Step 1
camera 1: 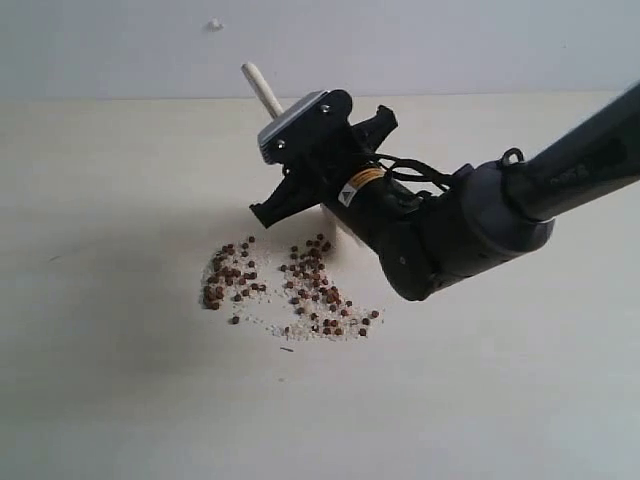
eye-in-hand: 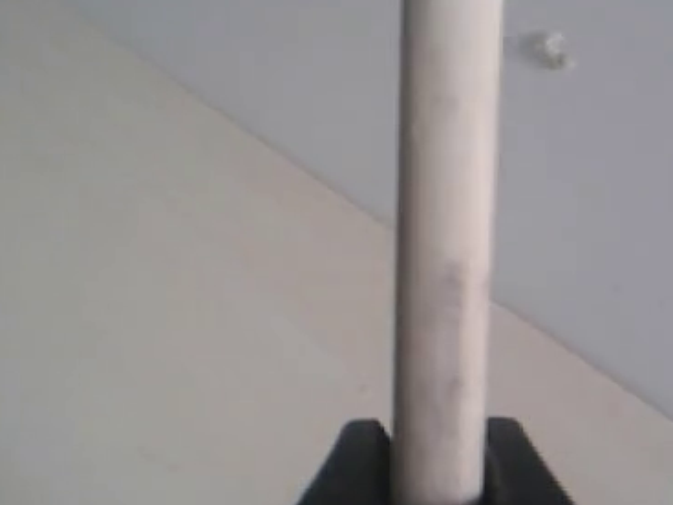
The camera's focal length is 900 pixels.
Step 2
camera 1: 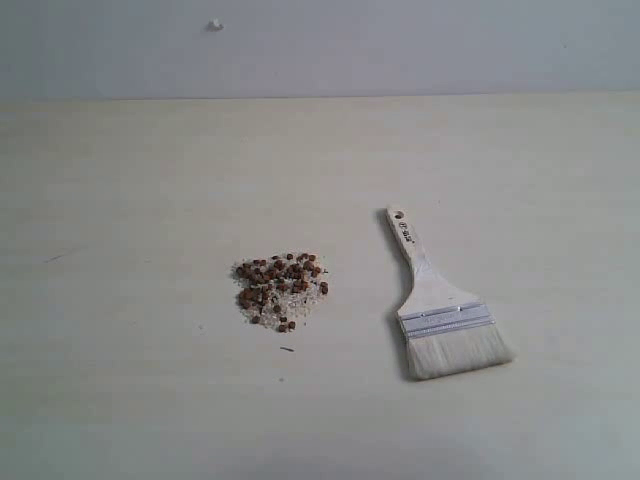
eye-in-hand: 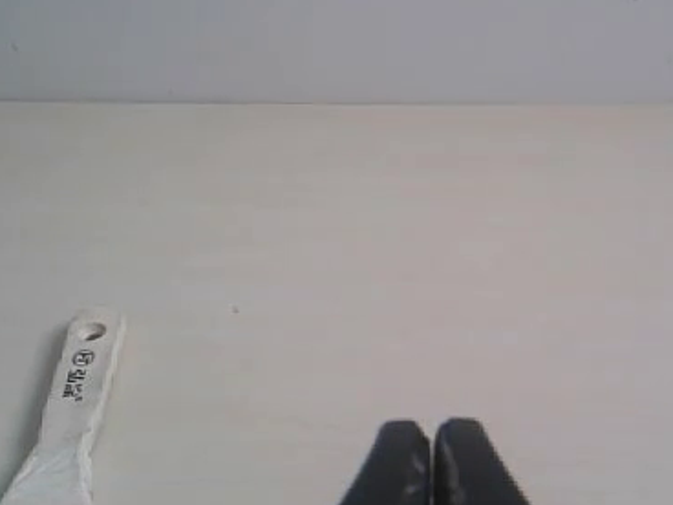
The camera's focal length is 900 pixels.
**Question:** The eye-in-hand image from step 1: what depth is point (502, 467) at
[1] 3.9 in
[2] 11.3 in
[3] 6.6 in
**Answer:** 1

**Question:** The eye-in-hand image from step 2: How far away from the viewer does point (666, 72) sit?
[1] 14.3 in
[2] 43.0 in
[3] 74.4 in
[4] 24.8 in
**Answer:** 4

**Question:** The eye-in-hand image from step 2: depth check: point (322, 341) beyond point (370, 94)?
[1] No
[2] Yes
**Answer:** 1

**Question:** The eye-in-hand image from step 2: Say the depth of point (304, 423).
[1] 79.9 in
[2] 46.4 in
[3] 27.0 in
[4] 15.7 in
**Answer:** 4

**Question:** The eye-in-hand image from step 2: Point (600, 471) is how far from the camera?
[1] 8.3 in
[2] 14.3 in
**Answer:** 2

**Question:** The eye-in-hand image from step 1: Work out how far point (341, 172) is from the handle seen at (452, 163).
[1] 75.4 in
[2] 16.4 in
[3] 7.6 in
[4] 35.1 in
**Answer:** 2

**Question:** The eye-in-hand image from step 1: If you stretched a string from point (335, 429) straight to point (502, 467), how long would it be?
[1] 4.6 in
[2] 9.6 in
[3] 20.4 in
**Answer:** 2

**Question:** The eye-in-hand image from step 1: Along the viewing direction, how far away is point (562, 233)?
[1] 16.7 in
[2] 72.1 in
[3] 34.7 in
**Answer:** 1

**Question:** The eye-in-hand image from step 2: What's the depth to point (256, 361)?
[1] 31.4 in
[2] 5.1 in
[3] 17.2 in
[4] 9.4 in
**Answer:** 3

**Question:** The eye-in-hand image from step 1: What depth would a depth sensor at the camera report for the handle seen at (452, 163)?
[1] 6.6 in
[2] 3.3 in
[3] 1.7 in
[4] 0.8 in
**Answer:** 2

